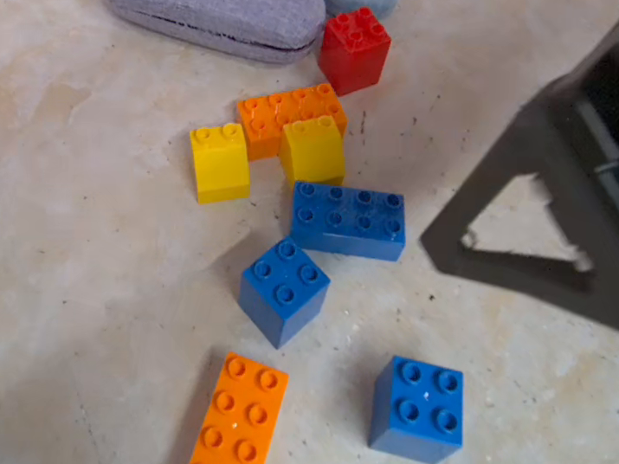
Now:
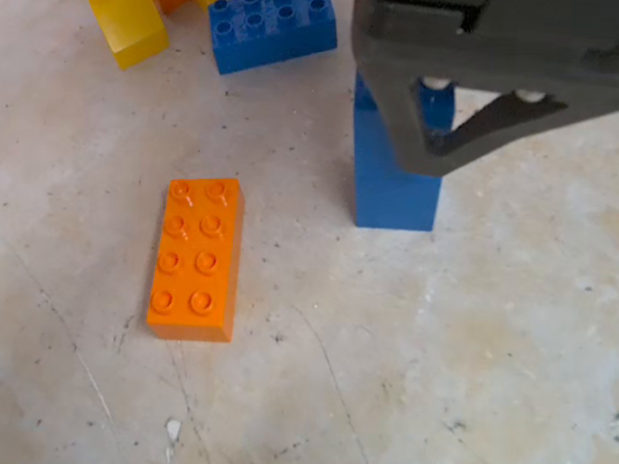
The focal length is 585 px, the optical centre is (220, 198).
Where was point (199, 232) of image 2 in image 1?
[244, 417]
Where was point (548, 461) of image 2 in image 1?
out of view
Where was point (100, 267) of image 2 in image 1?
[141, 403]
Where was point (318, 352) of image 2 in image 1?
out of view
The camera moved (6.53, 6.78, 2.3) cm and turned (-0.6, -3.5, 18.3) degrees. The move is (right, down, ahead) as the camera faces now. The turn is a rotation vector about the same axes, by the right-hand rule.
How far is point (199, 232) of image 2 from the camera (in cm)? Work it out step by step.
In image 1: (244, 417)
Lens distortion: small, but non-square pixels can throw off triangulation
Estimated depth ≈ 24.8 cm
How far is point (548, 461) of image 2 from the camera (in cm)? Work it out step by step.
In image 1: out of view, so can't triangulate
Estimated depth ≈ 19.9 cm
